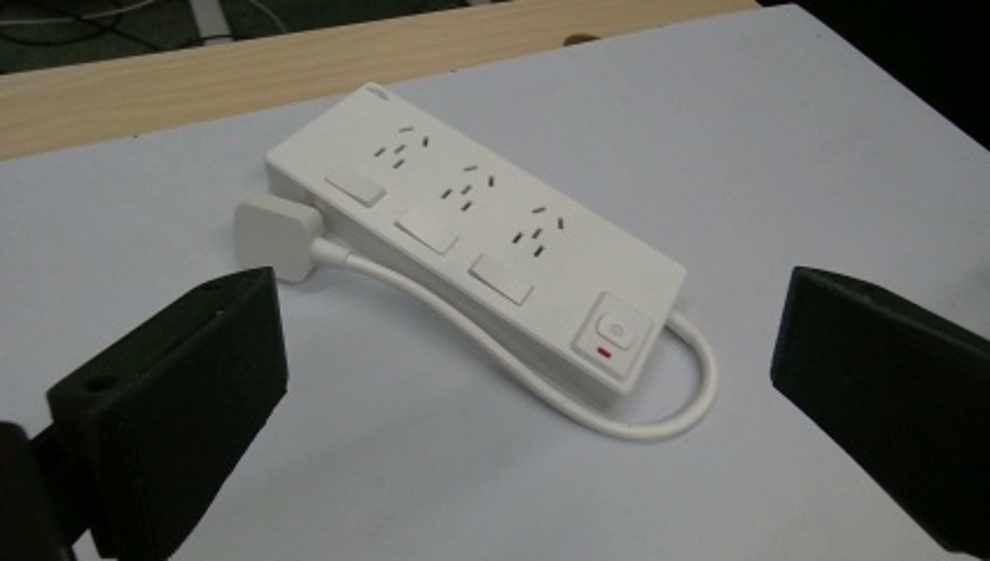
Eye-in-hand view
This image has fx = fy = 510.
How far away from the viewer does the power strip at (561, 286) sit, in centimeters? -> 24.2 cm.
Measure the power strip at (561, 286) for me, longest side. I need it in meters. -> 0.210 m.
